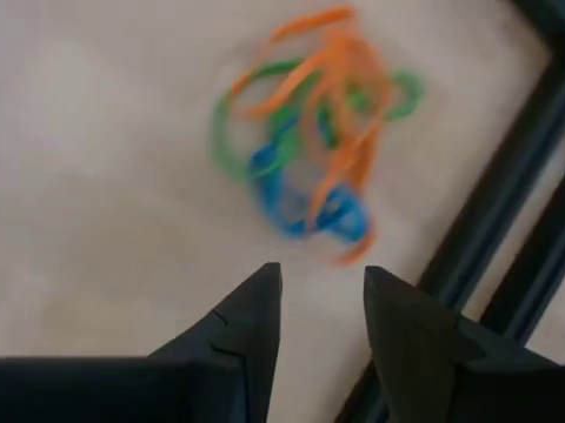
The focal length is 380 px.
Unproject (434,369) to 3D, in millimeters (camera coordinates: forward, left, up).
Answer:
(67, -27, -28)

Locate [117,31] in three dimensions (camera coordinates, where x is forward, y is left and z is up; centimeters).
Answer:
(16.6, 7.2, 7.8)

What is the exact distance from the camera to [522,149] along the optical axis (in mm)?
211

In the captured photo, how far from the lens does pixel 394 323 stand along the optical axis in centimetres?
8.4

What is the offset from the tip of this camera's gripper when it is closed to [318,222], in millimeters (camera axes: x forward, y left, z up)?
(84, -6, 14)

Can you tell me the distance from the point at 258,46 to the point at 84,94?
8.1 cm

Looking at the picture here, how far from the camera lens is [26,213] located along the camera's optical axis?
0.17 metres

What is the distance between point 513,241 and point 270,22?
7.59 inches

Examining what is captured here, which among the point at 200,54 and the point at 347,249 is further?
the point at 347,249

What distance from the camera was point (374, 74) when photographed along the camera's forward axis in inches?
7.32

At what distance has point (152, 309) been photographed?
0.599 ft

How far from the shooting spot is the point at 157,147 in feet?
0.58

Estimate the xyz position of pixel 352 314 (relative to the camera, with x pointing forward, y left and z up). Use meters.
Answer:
(0.211, -0.039, -0.057)

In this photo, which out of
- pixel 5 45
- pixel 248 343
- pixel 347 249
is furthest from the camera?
pixel 347 249

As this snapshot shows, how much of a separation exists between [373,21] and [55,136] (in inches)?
6.36

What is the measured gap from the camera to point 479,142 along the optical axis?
220mm

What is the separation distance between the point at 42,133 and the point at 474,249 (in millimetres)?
220

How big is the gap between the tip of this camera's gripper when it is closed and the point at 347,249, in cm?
9.9

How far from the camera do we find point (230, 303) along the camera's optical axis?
77mm

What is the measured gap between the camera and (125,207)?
175mm

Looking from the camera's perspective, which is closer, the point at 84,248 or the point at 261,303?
the point at 261,303

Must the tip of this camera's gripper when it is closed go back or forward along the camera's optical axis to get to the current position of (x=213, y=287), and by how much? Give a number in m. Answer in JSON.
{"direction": "forward", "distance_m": 0.080}

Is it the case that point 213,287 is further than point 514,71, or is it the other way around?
point 514,71

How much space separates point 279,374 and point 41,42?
0.19 metres

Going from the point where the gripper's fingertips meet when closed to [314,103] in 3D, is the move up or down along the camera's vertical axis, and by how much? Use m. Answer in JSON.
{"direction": "up", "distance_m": 0.069}

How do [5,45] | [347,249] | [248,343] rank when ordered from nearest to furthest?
[248,343] < [5,45] < [347,249]

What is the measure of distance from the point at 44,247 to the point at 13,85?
69mm
